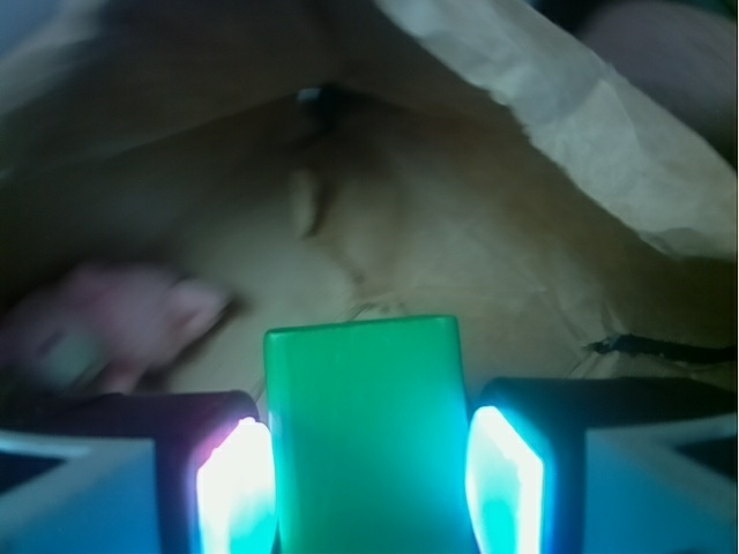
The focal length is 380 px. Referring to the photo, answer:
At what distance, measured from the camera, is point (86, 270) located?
0.15m

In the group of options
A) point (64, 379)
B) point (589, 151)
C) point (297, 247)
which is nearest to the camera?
point (589, 151)

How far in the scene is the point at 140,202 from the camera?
154mm

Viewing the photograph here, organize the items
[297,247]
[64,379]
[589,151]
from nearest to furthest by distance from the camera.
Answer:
[589,151], [64,379], [297,247]

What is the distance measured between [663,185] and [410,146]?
0.407 ft

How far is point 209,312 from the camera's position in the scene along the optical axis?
0.549 feet

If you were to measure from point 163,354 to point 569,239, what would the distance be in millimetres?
175

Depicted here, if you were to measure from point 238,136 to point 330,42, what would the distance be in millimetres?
75

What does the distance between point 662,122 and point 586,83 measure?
0.051ft

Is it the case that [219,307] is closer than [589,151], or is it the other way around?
[589,151]

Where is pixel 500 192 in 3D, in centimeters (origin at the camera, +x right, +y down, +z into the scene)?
(6.5, -3.9, 16.4)

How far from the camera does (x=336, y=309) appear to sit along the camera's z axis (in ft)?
0.59

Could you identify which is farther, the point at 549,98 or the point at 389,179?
the point at 389,179

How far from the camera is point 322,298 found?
0.18 meters

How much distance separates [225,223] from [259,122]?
0.157 ft

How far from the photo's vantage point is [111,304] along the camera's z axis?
0.14 metres

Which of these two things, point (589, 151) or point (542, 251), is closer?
point (589, 151)

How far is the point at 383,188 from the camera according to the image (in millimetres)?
183

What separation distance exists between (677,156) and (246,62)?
10.5 cm

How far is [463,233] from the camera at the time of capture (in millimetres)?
181

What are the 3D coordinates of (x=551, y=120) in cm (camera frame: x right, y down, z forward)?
(3.6, -2.9, 6.6)

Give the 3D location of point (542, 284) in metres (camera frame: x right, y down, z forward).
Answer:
(0.087, 0.001, 0.172)

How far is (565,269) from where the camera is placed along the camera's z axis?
0.533ft
